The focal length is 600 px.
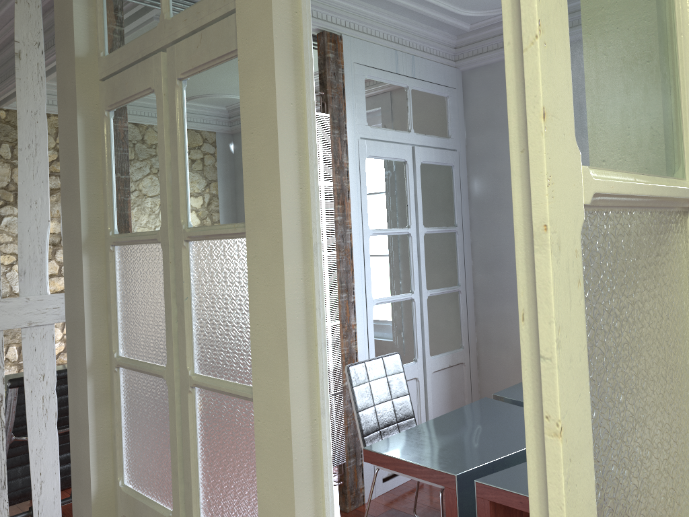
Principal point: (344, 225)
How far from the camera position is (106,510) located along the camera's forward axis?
2.11m

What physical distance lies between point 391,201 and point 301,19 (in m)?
2.51

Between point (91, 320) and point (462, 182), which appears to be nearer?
point (91, 320)

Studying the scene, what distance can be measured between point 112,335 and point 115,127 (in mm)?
739

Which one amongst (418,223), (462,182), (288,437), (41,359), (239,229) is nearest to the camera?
(288,437)

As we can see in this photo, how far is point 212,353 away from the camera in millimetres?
1693

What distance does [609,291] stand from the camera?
22.6 inches

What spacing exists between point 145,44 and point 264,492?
4.55 ft

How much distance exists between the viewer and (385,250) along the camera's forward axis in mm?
3784

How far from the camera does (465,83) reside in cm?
447

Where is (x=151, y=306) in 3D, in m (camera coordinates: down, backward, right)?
(0.27, -1.94, -0.63)

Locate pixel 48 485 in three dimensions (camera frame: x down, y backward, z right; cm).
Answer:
(104, -237, -118)

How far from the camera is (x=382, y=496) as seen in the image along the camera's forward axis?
11.8 feet

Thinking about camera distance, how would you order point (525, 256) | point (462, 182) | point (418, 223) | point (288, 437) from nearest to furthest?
point (525, 256) < point (288, 437) < point (418, 223) < point (462, 182)

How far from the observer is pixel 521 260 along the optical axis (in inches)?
19.3

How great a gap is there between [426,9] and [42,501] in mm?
3326

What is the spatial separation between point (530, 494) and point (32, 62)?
2545 mm

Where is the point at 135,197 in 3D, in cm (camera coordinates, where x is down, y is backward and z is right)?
(-9, -201, -70)

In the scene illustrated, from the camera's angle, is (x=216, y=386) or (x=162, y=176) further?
(x=162, y=176)

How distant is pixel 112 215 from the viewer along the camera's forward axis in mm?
2134

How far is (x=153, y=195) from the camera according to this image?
1.92 metres

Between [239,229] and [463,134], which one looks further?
[463,134]

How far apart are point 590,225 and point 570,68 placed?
0.48 ft
